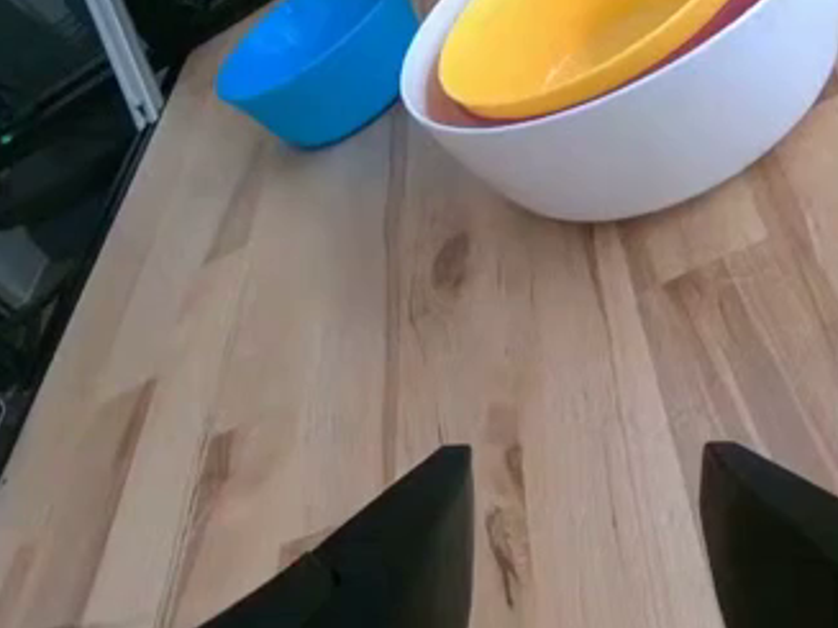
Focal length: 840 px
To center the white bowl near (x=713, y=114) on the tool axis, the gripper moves 4.8 centimetres right and 3.1 centimetres up.
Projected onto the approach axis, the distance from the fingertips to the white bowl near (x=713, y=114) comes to 15.3 centimetres.
